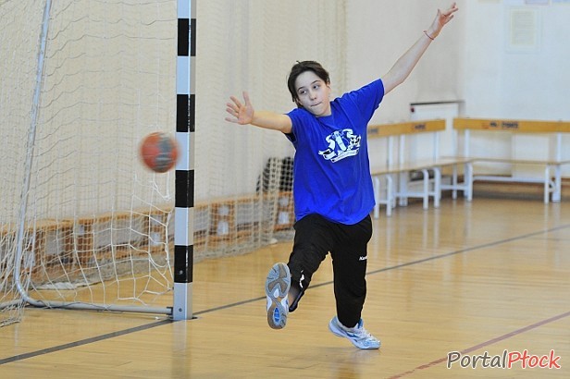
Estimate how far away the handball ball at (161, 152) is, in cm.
879.4
